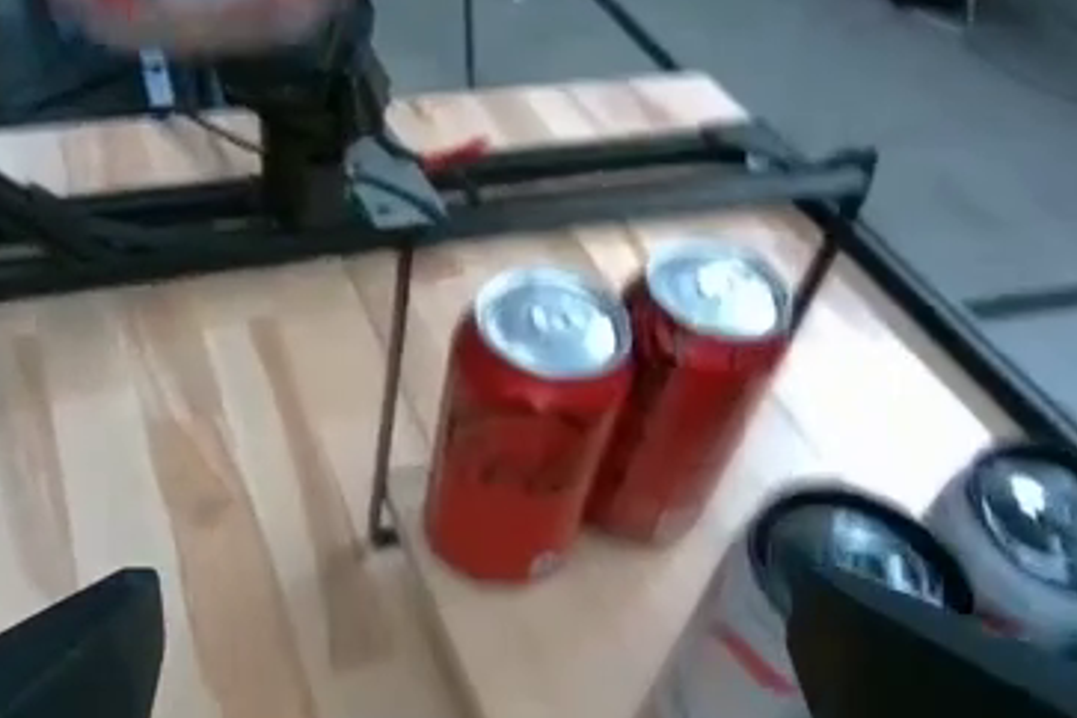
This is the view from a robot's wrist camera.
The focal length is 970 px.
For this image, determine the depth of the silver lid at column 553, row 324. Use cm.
32.8
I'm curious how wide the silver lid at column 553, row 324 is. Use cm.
5.2
